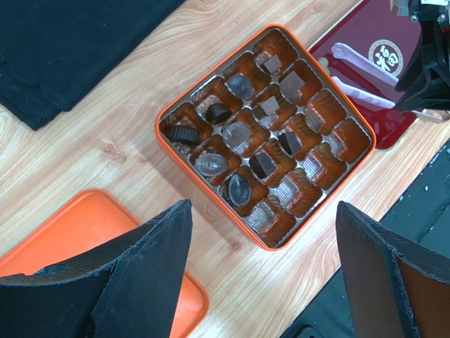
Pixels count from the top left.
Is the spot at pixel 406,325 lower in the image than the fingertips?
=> Yes.
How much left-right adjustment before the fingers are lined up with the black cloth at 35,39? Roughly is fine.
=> Something like 24 cm left.
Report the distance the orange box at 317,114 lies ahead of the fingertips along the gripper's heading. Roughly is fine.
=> About 21 cm, forward only.
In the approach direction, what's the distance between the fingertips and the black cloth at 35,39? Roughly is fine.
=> 23 cm along the approach axis.
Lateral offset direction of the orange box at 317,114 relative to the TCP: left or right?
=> That's right.
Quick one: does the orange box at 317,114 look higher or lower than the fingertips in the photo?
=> In the photo, the orange box at 317,114 appears higher than the fingertips.
